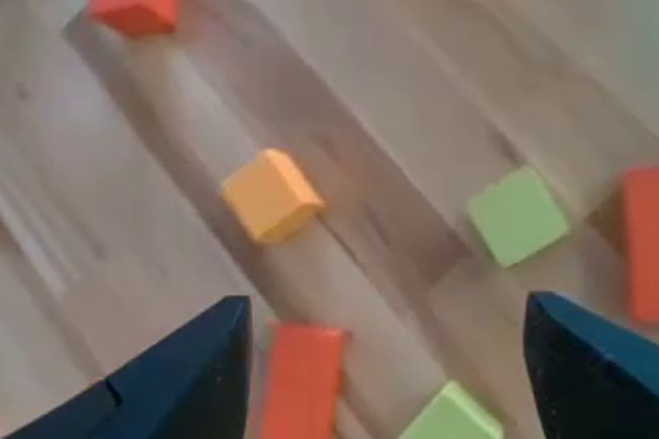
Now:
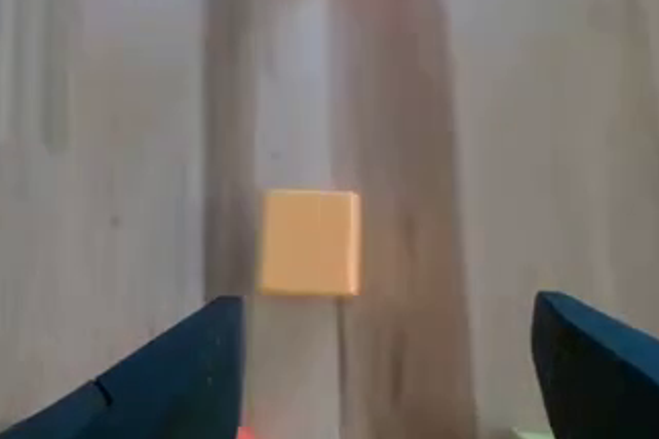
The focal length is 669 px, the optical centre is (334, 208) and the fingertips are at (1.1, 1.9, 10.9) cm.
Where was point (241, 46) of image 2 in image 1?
[157, 117]
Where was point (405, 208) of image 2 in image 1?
[316, 133]
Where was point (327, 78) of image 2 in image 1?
[216, 96]
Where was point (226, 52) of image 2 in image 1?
[152, 126]
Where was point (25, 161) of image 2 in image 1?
[97, 277]
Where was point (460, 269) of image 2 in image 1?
[373, 143]
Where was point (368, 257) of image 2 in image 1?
[314, 176]
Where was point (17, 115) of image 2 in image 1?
[73, 256]
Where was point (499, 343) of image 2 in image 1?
[427, 168]
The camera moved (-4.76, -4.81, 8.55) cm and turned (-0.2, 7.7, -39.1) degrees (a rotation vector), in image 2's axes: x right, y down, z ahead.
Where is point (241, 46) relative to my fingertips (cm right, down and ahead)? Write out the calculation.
Same point in image 1: (157, 117)
Lens distortion: small
Without the rotation = (157, 117) rotated by (0.2, -7.7, 39.1) degrees = (167, -14)
Parallax in x = 167 − 241 = -74 px
Pixels from centre = 167 − 334 = -167 px
Depth = (focal length × move right − pixels from centre × move ahead) / parallax = (669 × (-4.76) − (-167) × 8.55) / (-74) = (-3184.44 − (-1427.85)) / (-74) = -1756.59 / (-74) = 23.7 cm
Right of the camera = (x − centre x) × depth / focal length = (241 − 334) × 23.7 / 669 = -3.3 cm
Down from the camera = (y − centre y) × depth / focal length = (46 − 208) × 23.7 / 669 = -5.7 cm
Offset = (right, down, depth) − fingertips = (-3.3, -5.7, 23.7) − (1.1, 1.9, 10.9) = (-4.4, -7.6, 12.8) cm
Would the fingertips close on that exact spot? no
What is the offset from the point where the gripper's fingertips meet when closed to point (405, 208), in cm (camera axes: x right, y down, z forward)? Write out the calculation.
Same point in image 1: (316, 133)
Lens distortion: small
Without the rotation = (316, 133) rotated by (0.2, -7.7, 39.1) degrees = (285, 106)
Parallax in x = 285 − 405 = -120 px
Pixels from centre = 285 − 334 = -49 px
Depth = (focal length × move right − pixels from centre × move ahead) / parallax = (669 × (-4.76) − (-49) × 8.55) / (-120) = (-3184.44 − (-418.95)) / (-120) = -2765.49 / (-120) = 23.0 cm
Right of the camera = (x − centre x) × depth / focal length = (405 − 334) × 23.0 / 669 = 2.4 cm
Down from the camera = (y − centre y) × depth / focal length = (208 − 208) × 23.0 / 669 = 0.0 cm
Offset = (right, down, depth) − fingertips = (2.4, 0.0, 23.0) − (1.1, 1.9, 10.9) = (1.3, -1.9, 12.1) cm
Would the fingertips close on that exact spot? no
